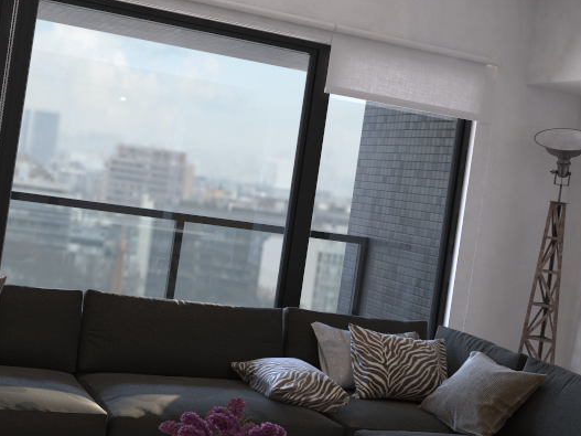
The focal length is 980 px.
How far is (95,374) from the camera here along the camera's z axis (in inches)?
165

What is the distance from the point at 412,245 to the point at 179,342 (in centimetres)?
169

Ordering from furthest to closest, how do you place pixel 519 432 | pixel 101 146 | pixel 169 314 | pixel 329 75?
pixel 329 75, pixel 101 146, pixel 169 314, pixel 519 432

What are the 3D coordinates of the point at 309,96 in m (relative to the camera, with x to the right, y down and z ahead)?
(0.10, -0.64, 5.17)

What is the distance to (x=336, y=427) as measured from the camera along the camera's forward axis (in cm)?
394

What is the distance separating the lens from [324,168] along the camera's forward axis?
207 inches

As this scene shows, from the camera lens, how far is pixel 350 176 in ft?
17.5

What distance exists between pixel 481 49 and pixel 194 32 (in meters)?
1.65

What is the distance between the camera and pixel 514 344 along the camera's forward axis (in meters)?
5.72

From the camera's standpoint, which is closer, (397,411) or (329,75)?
(397,411)

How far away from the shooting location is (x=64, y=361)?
4.17m

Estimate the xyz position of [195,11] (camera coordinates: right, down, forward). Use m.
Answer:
(-0.47, -1.02, 4.81)

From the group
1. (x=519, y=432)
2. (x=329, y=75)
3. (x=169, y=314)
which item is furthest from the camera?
(x=329, y=75)

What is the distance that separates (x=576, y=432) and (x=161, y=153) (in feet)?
7.76

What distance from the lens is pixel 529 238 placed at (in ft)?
18.7

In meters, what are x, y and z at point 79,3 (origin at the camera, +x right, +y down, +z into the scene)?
(-1.02, -1.03, 4.67)

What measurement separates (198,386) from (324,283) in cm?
137

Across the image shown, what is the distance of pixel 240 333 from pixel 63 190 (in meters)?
1.12

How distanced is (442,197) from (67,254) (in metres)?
2.13

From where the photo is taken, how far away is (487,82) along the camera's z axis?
217 inches

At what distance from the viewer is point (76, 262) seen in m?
4.78

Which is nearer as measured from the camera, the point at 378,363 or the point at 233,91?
the point at 378,363

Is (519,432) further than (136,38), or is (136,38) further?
(136,38)
